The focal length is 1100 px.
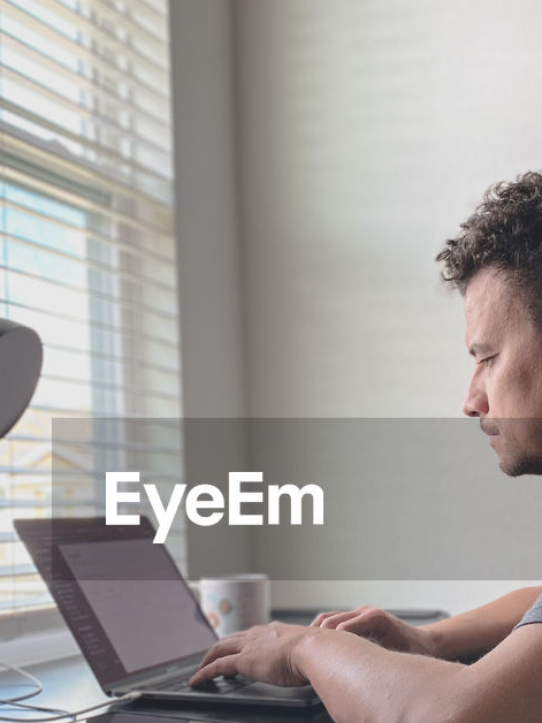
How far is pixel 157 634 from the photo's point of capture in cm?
150

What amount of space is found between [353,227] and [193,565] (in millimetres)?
778

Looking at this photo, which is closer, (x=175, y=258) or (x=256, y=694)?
(x=256, y=694)

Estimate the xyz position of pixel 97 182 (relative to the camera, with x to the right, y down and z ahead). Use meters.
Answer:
(-0.33, -0.33, 2.11)

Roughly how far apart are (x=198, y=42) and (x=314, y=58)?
9.9 inches

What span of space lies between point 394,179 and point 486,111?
0.72ft

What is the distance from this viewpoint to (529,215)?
51.8 inches

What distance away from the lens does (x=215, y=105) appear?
2.50 meters

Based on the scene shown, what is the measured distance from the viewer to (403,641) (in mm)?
1416

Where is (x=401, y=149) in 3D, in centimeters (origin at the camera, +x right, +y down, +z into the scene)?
(26, -42, 232)

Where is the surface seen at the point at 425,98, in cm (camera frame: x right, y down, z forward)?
(30, -52, 230)

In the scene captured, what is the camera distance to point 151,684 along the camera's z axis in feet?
4.54

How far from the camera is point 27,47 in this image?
6.38ft

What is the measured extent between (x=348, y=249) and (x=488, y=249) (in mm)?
1032

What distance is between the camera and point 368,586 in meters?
2.24

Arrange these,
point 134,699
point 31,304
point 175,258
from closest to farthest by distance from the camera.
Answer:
point 134,699 < point 31,304 < point 175,258

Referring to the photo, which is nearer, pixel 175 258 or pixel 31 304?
pixel 31 304

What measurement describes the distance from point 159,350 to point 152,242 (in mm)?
218

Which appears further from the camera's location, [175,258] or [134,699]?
[175,258]

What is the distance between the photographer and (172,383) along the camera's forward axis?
2.26 metres

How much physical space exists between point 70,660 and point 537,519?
906 millimetres

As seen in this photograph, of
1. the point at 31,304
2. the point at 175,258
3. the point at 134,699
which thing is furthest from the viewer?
the point at 175,258

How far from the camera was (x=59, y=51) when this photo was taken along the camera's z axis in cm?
206
